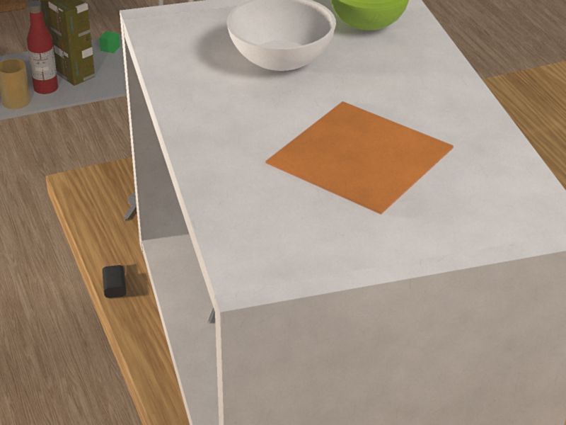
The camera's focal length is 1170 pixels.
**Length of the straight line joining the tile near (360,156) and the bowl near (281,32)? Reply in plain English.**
~19.4 centimetres

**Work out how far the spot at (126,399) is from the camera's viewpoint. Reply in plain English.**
It's 209.2 centimetres away.

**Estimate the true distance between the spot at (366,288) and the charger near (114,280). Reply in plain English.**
Estimated: 46.8 centimetres.

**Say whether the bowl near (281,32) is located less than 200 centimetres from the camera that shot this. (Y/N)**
Y

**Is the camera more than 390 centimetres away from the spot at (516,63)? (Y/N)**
N

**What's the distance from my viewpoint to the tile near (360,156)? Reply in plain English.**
Around 92.1 centimetres.

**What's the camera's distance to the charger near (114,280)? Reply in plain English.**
121.2 centimetres.

